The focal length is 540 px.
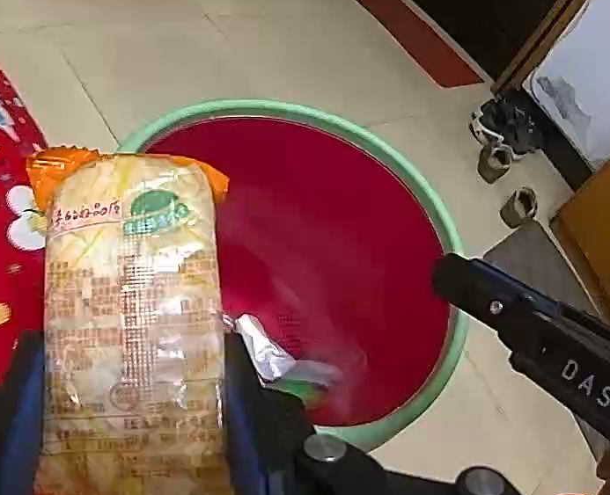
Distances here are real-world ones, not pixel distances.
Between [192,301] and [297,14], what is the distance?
1.795 metres

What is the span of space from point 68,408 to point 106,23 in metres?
1.321

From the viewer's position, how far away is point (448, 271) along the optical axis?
0.744 feet

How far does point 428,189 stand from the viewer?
38.3 cm

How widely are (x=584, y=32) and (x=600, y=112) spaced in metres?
0.316

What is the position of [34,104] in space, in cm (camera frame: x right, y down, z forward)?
(-52.3, -28.5, 94.2)

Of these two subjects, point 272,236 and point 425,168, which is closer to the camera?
point 272,236

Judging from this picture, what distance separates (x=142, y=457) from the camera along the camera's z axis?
95mm

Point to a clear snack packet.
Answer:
(137, 357)

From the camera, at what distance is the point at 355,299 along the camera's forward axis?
0.446 meters

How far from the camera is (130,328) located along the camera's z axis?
10.4 cm

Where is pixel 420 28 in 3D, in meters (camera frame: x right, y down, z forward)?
(0.565, -0.945, 2.263)

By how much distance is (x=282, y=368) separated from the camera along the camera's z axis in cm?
50.5

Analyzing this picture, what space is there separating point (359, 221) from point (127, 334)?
13.06 inches

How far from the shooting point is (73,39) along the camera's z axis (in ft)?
3.632

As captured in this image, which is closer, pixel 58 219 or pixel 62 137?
pixel 58 219

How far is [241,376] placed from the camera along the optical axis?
102 millimetres
